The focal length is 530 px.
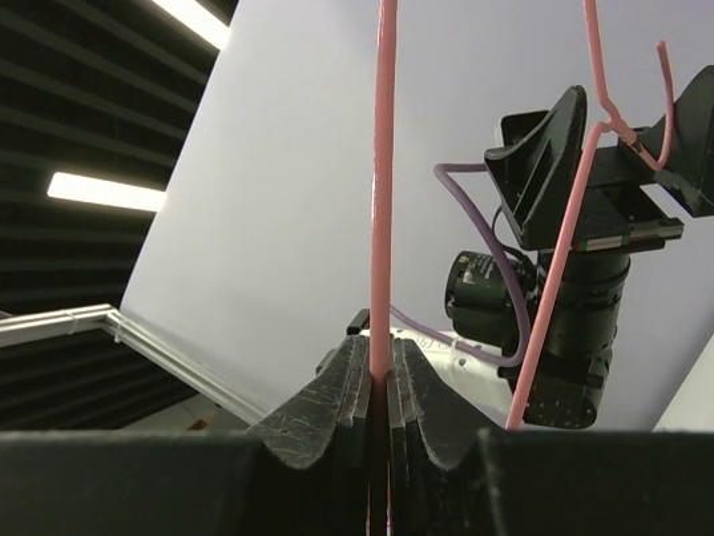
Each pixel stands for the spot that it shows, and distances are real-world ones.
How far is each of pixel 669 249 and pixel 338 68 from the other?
1.914ft

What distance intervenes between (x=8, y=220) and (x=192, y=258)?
5.361 feet

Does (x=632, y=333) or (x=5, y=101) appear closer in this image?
(x=632, y=333)

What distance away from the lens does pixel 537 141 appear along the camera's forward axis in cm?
28.8

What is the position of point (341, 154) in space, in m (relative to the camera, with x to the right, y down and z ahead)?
(-0.026, -0.186, 0.866)

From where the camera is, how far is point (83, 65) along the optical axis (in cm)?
210.4

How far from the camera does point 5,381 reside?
96.69 inches

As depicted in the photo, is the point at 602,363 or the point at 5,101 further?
the point at 5,101

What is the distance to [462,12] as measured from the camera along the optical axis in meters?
0.80

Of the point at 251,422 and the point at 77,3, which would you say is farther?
the point at 77,3

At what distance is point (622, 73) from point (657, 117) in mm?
82

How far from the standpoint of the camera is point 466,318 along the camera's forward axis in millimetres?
400

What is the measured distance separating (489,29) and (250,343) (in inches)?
25.37

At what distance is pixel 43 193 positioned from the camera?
85.53 inches

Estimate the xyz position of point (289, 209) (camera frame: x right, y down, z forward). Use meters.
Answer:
(-0.114, -0.099, 0.897)

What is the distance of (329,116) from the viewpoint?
86.9 centimetres

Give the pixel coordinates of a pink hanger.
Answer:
[384, 157]

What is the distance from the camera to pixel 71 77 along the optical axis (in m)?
2.10
